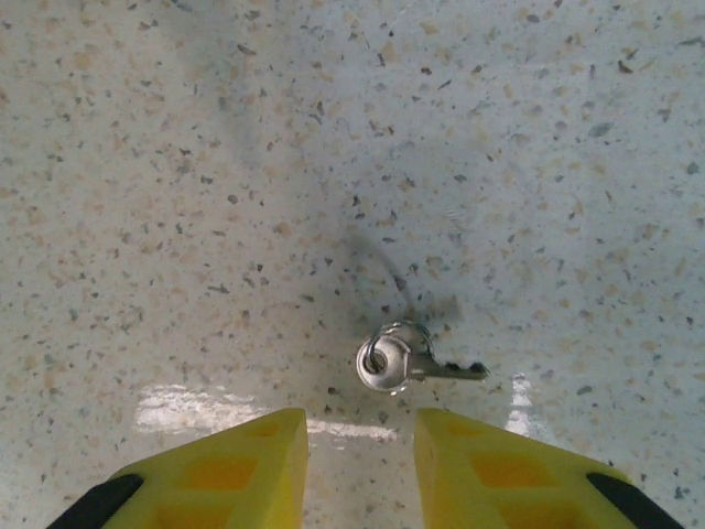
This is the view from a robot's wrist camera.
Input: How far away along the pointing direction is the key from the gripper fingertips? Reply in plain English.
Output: Roughly 0.015 metres ahead of the tips.
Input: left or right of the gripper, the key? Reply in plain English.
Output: Right, I think.
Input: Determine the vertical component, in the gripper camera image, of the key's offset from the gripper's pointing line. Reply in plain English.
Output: Offset is 0.005 metres up.
